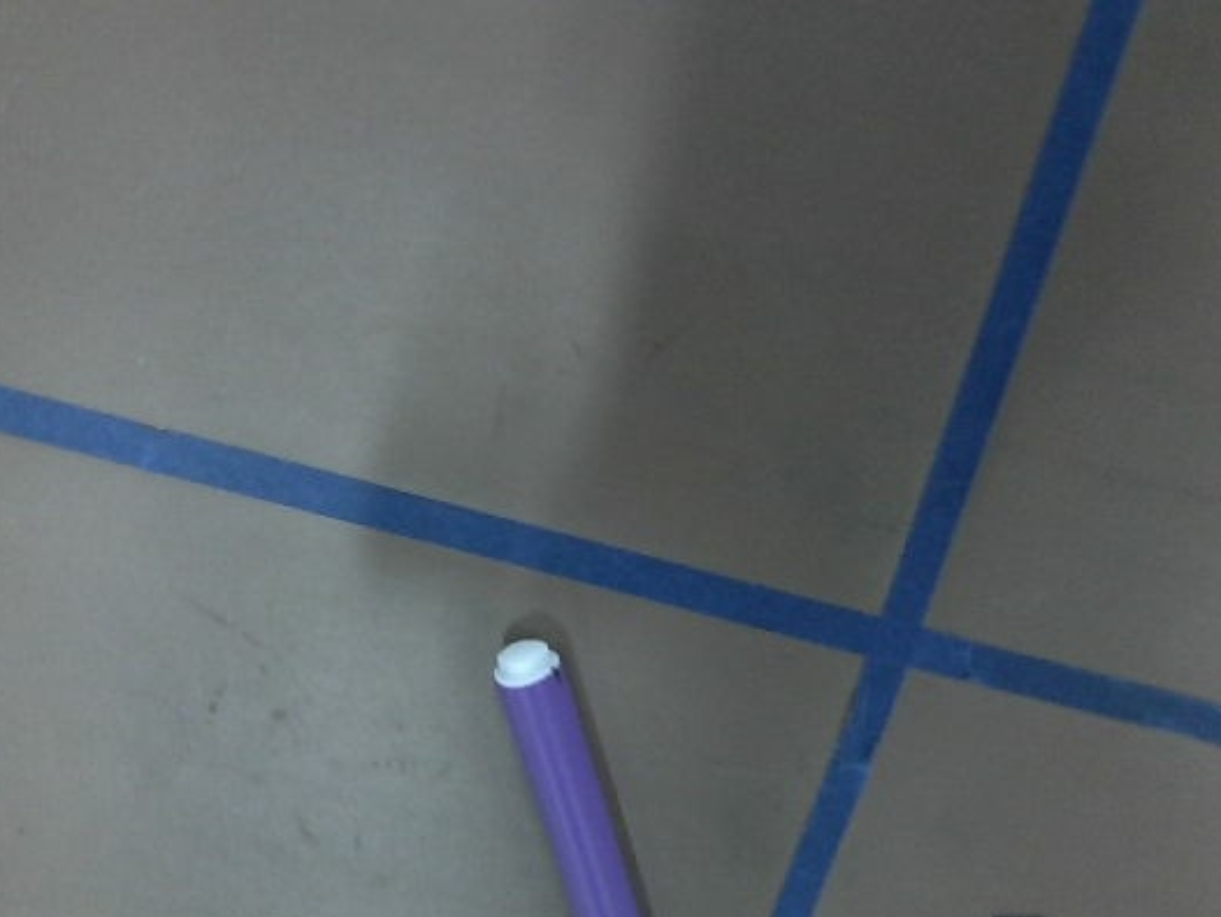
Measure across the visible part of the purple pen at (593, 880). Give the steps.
Actual size ≈ 1.7 cm
Endpoints: (564, 890), (633, 867)
Size in pixels = √((633 − 564)² + (890 − 867)²) = 73 px
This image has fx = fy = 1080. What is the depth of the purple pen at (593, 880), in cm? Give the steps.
Depth = focal length × actual size ÷ size in pixels = 1080 × 1.7 ÷ 73 = 25.2 cm
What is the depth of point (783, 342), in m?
0.228
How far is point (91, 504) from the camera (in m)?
0.234
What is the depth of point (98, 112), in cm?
21.2
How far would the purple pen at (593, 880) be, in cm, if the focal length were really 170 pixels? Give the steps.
Depth = focal length × actual size ÷ size in pixels = 170 × 1.7 ÷ 73 = 4.0 cm
